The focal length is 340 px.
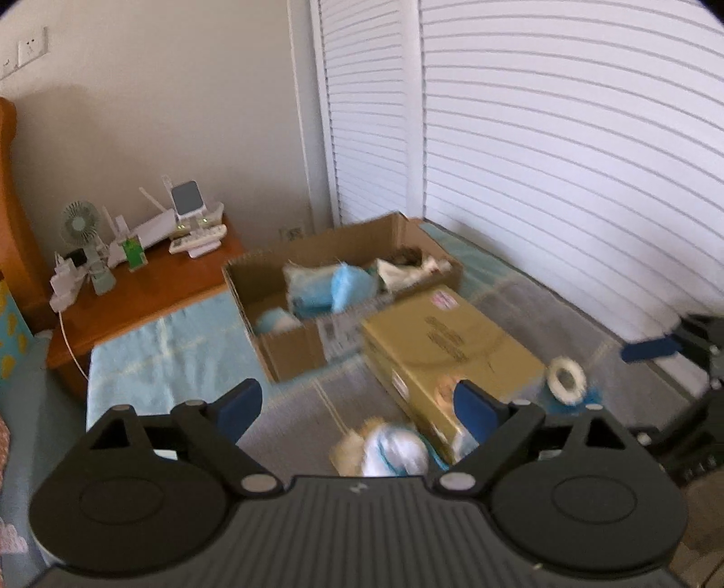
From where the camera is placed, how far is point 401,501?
0.055 metres

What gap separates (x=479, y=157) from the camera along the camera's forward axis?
0.429 m

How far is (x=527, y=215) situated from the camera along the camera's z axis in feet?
1.305

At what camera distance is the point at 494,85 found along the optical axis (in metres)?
0.346

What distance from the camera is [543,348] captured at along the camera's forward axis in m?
0.309

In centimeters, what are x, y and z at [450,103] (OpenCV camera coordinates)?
(13.8, -29.7, 42.5)

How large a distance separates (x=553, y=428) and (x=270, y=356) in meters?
0.245

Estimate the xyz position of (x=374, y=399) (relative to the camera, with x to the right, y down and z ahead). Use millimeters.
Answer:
(15, 86, 292)

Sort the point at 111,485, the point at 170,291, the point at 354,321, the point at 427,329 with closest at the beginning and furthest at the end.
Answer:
the point at 111,485 < the point at 427,329 < the point at 354,321 < the point at 170,291

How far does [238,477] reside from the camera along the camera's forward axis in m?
0.062

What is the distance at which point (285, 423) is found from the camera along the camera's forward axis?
28.0 cm

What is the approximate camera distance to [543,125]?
31.6 cm

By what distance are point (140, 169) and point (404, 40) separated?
27.89 inches

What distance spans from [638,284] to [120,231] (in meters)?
0.898

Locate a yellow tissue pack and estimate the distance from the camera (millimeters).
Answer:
(448, 348), 252 millimeters

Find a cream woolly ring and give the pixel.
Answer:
(566, 373)

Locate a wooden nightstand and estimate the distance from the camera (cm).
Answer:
[145,294], 56.0 cm

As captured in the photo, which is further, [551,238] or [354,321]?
[551,238]

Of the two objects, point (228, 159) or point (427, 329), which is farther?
point (228, 159)

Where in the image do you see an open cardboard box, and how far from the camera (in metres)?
(294,348), 0.292 metres

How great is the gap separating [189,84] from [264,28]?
25.6 centimetres
